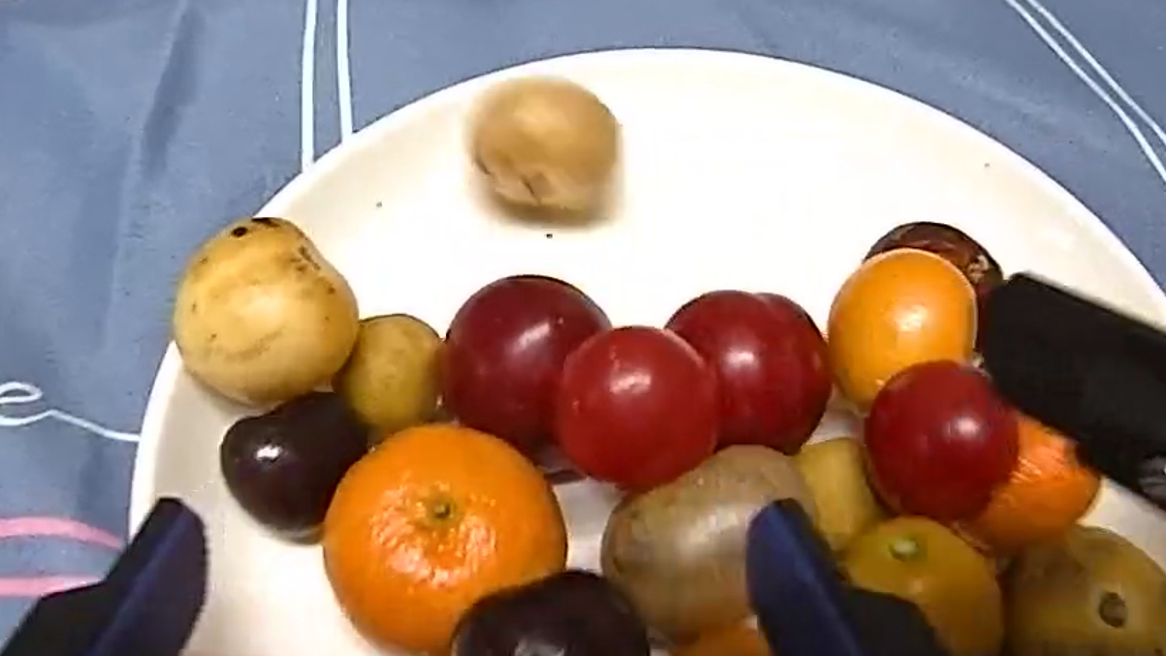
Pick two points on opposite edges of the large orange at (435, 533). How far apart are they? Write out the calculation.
Real size ≈ 4.3 cm
Endpoints: (342, 607), (528, 461)
Size in the image = √((528 - 342)² + (607 - 461)²) = 236 px
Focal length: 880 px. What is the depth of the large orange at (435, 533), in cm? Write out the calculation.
Distance from the camera = focal length × real size / size in the image = 880 × 4.3 / 236 = 16.0 cm
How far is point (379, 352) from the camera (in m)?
0.19
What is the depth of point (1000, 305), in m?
0.10
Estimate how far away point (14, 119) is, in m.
0.30
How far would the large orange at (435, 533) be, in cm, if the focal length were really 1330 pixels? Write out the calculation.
Distance from the camera = focal length × real size / size in the image = 1330 × 4.3 / 236 = 24.2 cm
